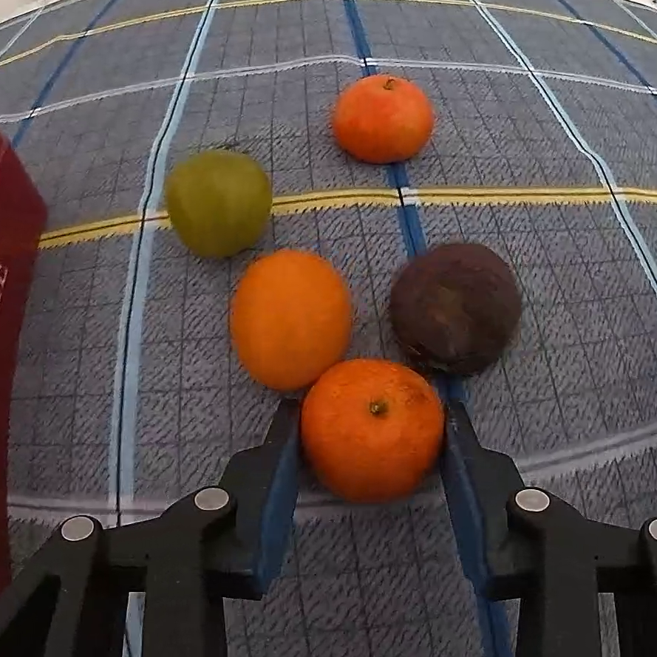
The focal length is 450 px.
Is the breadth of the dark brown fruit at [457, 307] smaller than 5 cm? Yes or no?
yes

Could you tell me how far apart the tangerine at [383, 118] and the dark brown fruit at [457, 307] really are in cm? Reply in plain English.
Roughly 8.6 cm in a straight line.

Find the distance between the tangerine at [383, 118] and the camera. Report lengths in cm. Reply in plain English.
Approximately 16.6 cm.

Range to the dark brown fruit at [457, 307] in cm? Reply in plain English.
Looks like 12.0 cm.

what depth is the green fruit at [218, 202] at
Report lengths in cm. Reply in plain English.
That's 13.6 cm.

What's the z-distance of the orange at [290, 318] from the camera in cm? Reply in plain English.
The orange at [290, 318] sits about 11.6 cm away.

